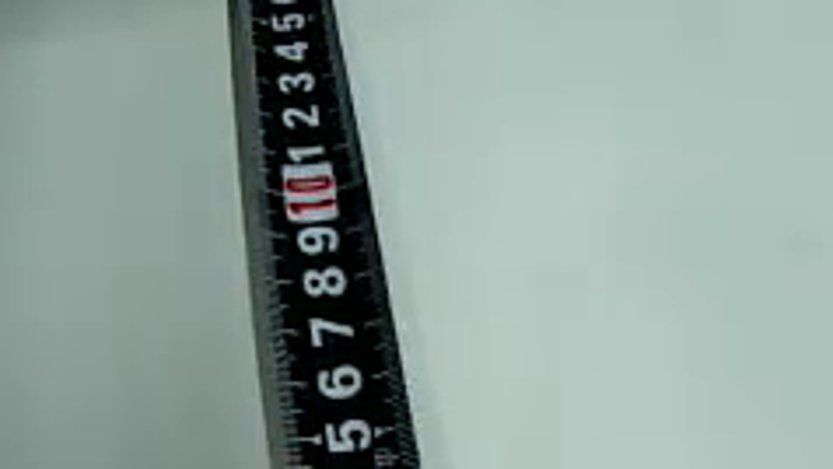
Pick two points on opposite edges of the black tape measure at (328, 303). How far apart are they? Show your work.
True size ≈ 2.3 cm
Edges: (258, 316), (385, 293)
Size in pixels = √((385 − 258)² + (316 − 293)²) = 129 px
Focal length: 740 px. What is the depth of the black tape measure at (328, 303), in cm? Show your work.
Distance = focal length × true size / size in pixels = 740 × 2.3 / 129 = 13.2 cm
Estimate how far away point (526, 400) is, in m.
0.145
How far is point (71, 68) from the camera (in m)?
0.177
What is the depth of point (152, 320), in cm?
15.2
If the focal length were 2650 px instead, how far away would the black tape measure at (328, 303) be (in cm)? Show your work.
Distance = focal length × true size / size in pixels = 2650 × 2.3 / 129 = 47.2 cm
